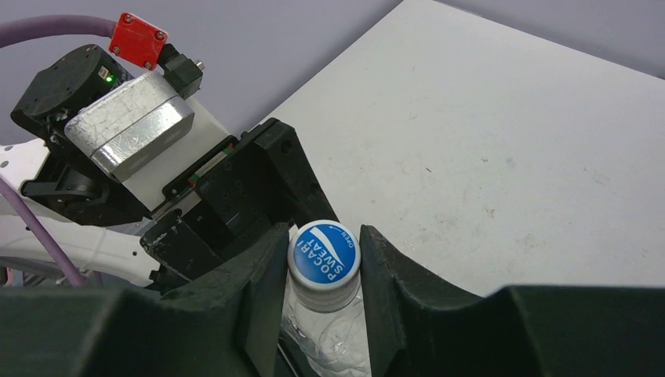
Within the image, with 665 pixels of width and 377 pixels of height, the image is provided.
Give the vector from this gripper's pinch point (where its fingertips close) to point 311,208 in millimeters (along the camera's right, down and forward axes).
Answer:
(-8, -6, 56)

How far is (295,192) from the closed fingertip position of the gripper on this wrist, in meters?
0.06

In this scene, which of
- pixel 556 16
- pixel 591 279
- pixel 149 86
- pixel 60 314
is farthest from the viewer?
pixel 556 16

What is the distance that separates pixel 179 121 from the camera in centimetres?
13.9

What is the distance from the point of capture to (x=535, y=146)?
55.1cm

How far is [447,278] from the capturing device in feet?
1.63

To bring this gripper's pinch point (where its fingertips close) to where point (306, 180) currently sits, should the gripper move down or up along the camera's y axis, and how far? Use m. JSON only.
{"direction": "up", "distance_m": 0.023}

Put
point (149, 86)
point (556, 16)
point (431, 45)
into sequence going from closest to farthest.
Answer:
point (149, 86), point (556, 16), point (431, 45)

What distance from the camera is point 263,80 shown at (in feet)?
2.54

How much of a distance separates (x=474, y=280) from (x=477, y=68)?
0.42 meters

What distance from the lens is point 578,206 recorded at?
0.48 m

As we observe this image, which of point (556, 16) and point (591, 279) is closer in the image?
point (591, 279)

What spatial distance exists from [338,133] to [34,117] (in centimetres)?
55.7

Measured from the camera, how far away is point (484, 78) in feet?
2.13

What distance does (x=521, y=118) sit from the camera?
0.58 m

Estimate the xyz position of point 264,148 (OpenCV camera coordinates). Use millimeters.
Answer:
(-35, -21, 183)

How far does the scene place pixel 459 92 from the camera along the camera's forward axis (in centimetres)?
65.5

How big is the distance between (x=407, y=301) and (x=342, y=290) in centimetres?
7.0

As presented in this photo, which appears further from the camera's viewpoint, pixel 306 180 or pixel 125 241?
pixel 125 241

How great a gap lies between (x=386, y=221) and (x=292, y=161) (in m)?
0.40

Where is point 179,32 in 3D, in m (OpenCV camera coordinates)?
(-0.272, -0.281, 0.612)

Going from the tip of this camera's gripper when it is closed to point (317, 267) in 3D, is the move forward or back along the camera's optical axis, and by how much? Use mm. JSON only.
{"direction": "back", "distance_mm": 18}

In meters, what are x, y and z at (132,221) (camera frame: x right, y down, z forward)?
(-0.161, 0.027, 0.276)

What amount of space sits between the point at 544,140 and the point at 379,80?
1.138ft

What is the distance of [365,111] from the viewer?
0.71m

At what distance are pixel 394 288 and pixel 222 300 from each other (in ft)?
0.13

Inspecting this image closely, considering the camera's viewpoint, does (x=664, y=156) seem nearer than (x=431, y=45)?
Yes
